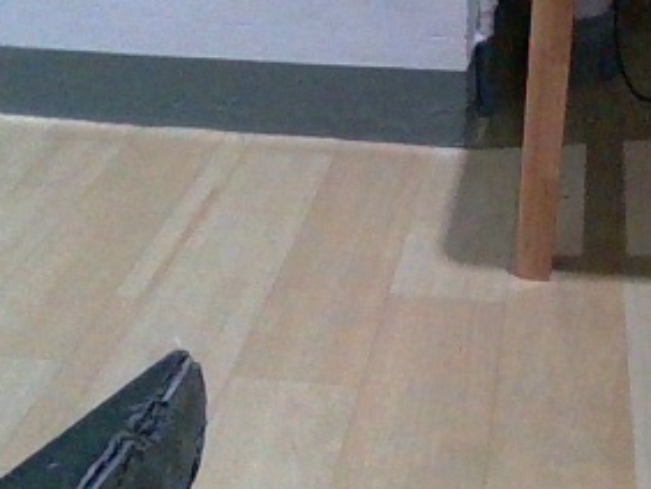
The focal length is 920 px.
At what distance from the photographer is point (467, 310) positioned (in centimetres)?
92.8

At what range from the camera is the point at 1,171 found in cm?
122.4

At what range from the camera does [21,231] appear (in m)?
1.102

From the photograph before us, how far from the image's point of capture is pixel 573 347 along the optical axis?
869 mm

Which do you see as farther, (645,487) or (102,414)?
(645,487)

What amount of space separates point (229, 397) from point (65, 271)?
28.1 centimetres

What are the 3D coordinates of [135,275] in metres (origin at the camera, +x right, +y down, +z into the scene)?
(-0.195, 0.032, 1.018)

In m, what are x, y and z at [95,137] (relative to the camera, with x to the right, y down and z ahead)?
(-0.299, -0.144, 1.287)

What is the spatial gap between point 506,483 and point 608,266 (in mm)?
324

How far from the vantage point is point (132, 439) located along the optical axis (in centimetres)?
8.8

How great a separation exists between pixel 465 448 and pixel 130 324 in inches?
14.34

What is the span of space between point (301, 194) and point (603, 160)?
0.391 metres

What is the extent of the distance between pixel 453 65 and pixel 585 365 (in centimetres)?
43.9

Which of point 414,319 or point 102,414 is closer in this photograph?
point 102,414

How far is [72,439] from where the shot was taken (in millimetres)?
88

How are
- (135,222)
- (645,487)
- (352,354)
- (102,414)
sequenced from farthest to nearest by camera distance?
(135,222)
(352,354)
(645,487)
(102,414)

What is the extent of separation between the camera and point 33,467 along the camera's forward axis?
8.4 centimetres

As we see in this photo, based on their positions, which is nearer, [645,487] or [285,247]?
[645,487]

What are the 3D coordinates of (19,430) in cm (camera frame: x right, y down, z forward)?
(-25.4, 15.7, 84.3)

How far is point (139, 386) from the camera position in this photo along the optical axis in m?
0.095

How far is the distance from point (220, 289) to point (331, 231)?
147 mm

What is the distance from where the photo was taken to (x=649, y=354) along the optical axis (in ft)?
2.799

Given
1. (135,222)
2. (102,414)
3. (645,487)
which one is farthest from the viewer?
(135,222)
